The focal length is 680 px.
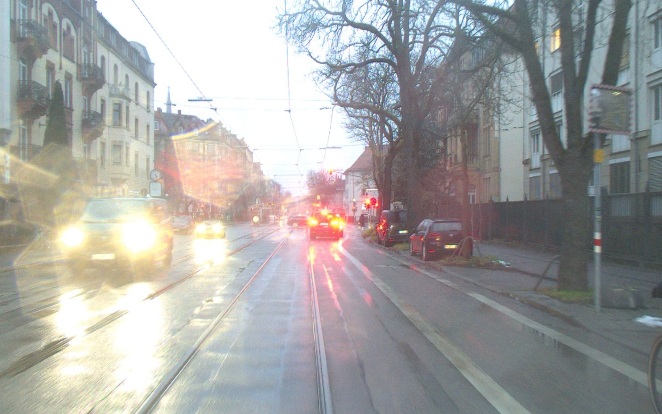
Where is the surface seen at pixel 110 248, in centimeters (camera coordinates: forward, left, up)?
(1680, 551, -99)

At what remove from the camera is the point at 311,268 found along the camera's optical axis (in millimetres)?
19337

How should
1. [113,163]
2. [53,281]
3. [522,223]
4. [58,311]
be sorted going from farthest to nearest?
[113,163]
[522,223]
[53,281]
[58,311]

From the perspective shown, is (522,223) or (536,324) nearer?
(536,324)

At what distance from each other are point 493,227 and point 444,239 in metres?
10.5

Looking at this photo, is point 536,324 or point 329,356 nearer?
point 329,356

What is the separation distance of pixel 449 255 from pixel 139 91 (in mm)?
53532

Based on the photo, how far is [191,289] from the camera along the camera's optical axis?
45.7 ft

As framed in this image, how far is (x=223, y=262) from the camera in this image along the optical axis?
21649 mm

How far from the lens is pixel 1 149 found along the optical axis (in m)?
36.8

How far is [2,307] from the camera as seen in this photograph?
37.3 ft

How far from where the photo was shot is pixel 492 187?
55186 mm

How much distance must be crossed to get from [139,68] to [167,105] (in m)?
44.8

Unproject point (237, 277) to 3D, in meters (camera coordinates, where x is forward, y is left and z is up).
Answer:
(16.30, 2.26, -1.62)

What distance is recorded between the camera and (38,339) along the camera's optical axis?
27.8 ft

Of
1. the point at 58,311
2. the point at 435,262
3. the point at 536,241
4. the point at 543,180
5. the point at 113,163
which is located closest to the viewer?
the point at 58,311

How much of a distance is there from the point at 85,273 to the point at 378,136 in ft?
123

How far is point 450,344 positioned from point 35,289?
366 inches

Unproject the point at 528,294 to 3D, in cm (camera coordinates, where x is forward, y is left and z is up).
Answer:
(1294, -376, -158)

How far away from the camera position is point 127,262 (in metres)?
16.9

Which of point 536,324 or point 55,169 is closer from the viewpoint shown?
point 536,324

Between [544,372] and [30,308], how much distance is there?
8305 millimetres

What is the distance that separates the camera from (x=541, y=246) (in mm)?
26280
